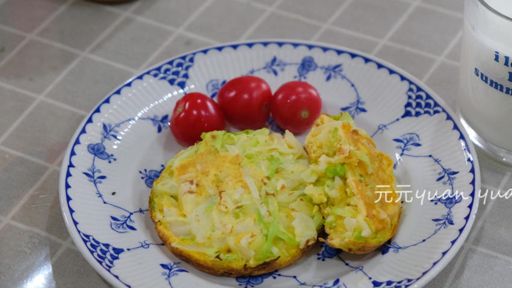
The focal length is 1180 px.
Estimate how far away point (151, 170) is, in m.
0.654
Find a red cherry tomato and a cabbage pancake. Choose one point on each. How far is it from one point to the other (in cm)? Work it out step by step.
Red cherry tomato: pixel (195, 118), depth ~ 65.9 cm
Cabbage pancake: pixel (236, 204), depth ~ 59.6 cm
Difference across the image ~ 4.9 cm
Depth difference = 65.9 - 59.6 = 6.3 cm
Straight-line distance = sqrt(difference across the image**2 + depth difference**2) = sqrt(4.9**2 + 6.3**2) = 8.0 cm
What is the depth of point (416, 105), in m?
0.672
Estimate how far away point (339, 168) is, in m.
0.606
